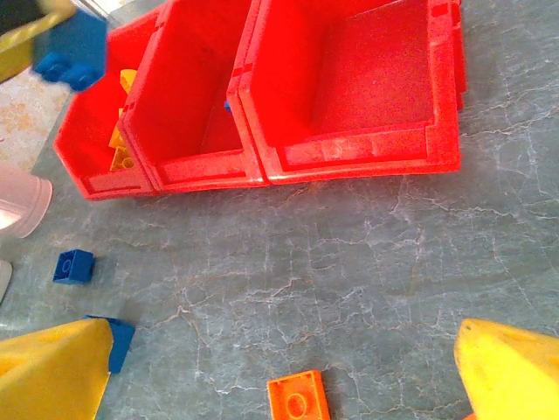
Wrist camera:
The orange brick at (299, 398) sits 0.20 meters from the camera.
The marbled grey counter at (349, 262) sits 0.22 meters from the camera.
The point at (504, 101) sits 0.21 meters from the camera.
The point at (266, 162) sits 0.23 meters from the camera.
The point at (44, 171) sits 0.53 meters from the camera.
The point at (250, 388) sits 0.22 meters from the camera.
